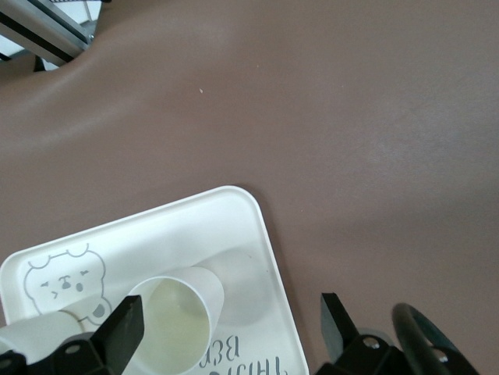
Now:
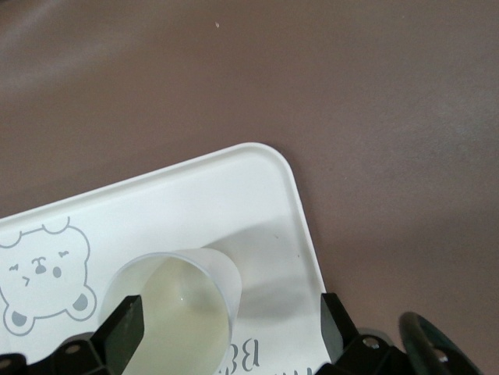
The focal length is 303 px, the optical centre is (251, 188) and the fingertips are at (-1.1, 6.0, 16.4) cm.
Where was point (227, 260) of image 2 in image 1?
[211, 276]
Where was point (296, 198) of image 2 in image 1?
[263, 228]
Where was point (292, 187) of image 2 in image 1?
[260, 219]
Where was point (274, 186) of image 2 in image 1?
[247, 218]
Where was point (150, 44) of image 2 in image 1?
[149, 107]
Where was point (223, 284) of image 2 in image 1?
[207, 295]
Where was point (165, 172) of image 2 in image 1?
[161, 209]
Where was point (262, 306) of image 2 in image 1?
[240, 309]
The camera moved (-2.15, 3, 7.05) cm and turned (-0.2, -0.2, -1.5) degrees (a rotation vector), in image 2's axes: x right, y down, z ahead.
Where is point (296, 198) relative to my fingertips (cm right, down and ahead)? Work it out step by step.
In image 1: (263, 228)
Lens distortion: small
Without the rotation = (263, 228) rotated by (0.2, 0.2, 1.5) degrees = (263, 227)
Parallax in x = 263 - 296 = -33 px
Pixels from centre = 263 - 251 = 12 px
Depth = (focal length * move right - pixels from centre * move ahead) / parallax = (303 * (-2.15) - 12 * 7.05) / (-33) = (-651.45 - 84.6) / (-33) = -736.05 / (-33) = 22.3 cm
Right of the camera = (x - centre x) * depth / focal length = (296 - 251) * 22.3 / 303 = 3.3 cm
Down from the camera = (y - centre y) * depth / focal length = (198 - 188) * 22.3 / 303 = 0.7 cm
From the fingertips = (right, down, depth) - fingertips = (3.3, 0.7, 22.3) - (-1.1, 6.0, 16.4) = (4.4, -5.3, 5.9) cm
Between the fingers? no
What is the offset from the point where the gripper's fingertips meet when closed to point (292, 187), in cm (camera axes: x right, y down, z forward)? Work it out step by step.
In image 1: (260, 219)
Lens distortion: small
Without the rotation = (260, 219) rotated by (0.2, 0.2, 1.5) degrees = (260, 218)
Parallax in x = 260 - 292 = -32 px
Pixels from centre = 260 - 251 = 9 px
Depth = (focal length * move right - pixels from centre * move ahead) / parallax = (303 * (-2.15) - 9 * 7.05) / (-32) = (-651.45 - 63.45) / (-32) = -714.9 / (-32) = 22.3 cm
Right of the camera = (x - centre x) * depth / focal length = (292 - 251) * 22.3 / 303 = 3.0 cm
Down from the camera = (y - centre y) * depth / focal length = (187 - 188) * 22.3 / 303 = -0.1 cm
From the fingertips = (right, down, depth) - fingertips = (3.0, -0.1, 22.3) - (-1.1, 6.0, 16.4) = (4.1, -6.1, 5.9) cm
Between the fingers? no
